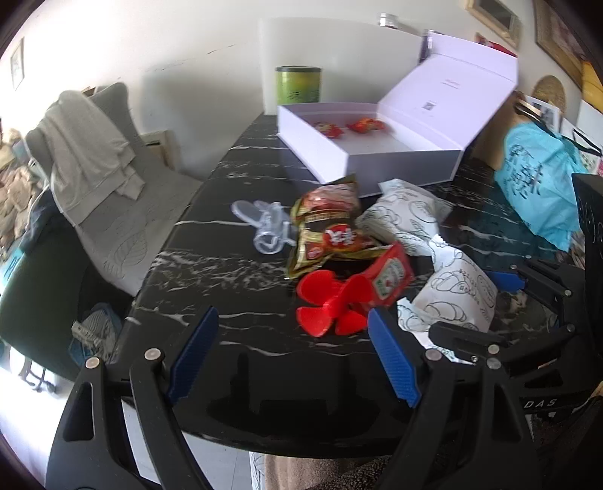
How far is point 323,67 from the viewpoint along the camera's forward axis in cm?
37.1

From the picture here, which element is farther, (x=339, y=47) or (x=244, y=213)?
(x=339, y=47)

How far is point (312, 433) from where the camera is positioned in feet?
0.347

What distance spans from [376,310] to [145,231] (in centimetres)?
69.1

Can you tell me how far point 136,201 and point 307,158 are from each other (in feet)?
2.081

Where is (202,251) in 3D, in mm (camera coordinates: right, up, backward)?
(-85, -9, -201)

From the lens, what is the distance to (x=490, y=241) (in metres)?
0.213

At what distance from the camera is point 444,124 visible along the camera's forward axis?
289 mm

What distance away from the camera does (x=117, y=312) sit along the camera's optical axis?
2.028 feet

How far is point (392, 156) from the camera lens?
0.743 ft

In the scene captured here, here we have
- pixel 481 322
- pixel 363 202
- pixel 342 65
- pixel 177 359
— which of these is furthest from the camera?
pixel 342 65

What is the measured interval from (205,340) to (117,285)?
639 millimetres

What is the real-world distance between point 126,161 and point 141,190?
0.385 ft

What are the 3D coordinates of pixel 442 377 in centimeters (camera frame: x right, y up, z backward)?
(4.9, -4.5, -5.5)

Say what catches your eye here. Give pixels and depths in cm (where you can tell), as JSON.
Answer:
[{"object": "grey garment", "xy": [91, 158]}, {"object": "open white box", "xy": [362, 147]}, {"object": "red plastic propeller toy", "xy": [332, 305], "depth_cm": 13.8}, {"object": "black marble table", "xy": [226, 271], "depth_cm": 18.6}, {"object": "red ketchup packet", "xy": [388, 279], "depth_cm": 16.1}, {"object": "blue plastic bag", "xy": [539, 185]}]

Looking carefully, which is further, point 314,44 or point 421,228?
point 314,44

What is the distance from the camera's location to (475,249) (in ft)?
0.668

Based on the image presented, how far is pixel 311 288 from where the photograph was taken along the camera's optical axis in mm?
141
